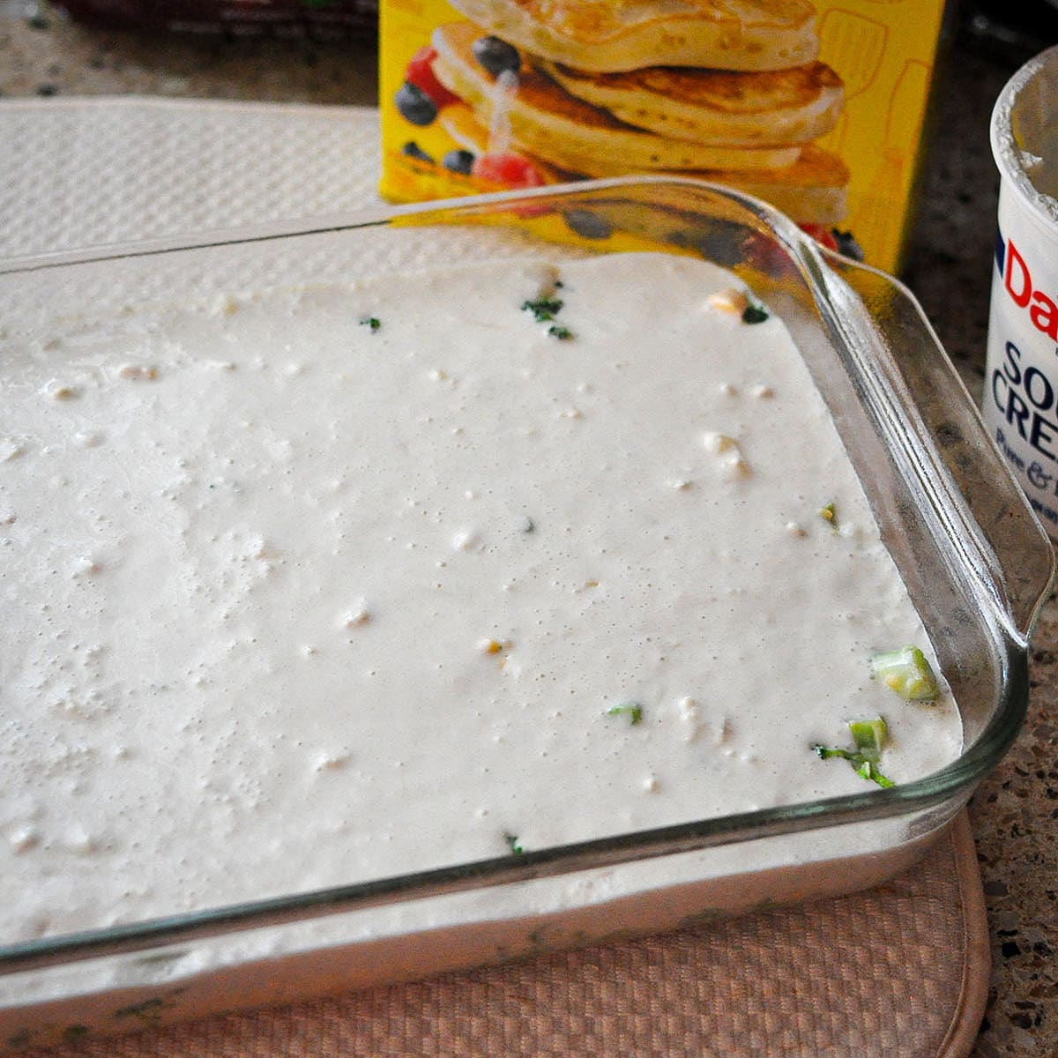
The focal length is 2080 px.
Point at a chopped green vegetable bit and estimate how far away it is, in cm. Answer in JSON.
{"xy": [862, 750], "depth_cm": 42.7}
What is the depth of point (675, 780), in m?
0.420
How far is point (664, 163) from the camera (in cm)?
51.9
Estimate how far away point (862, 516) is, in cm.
46.8
